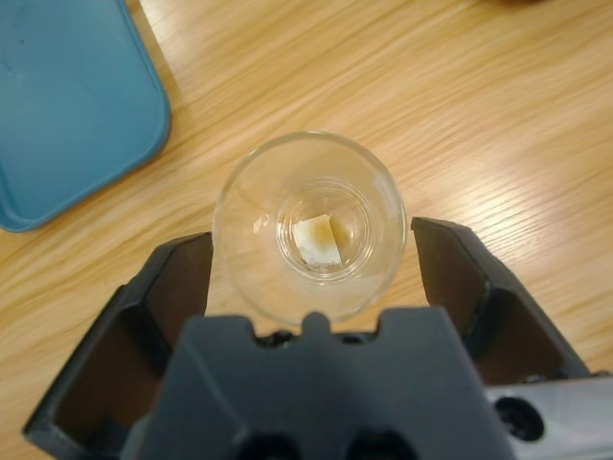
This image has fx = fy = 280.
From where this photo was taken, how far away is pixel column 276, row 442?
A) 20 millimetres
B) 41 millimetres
B
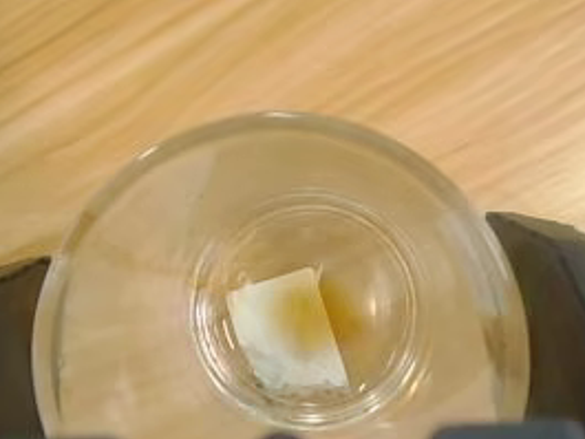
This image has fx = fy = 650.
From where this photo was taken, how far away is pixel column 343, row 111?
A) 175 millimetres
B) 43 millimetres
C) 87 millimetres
A
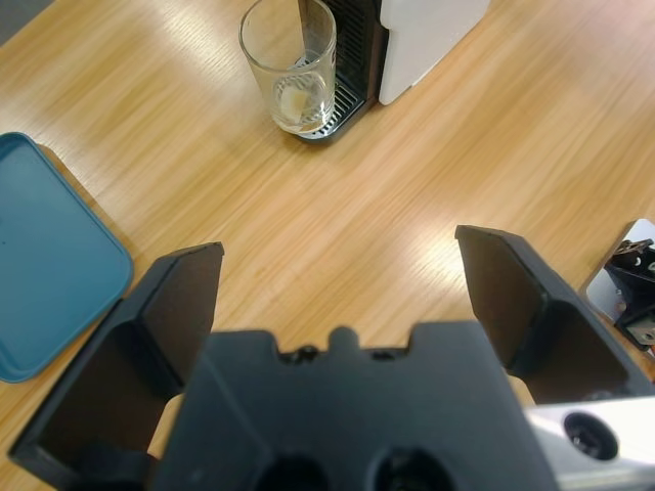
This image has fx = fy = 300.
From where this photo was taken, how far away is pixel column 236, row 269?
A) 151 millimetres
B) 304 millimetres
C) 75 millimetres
B
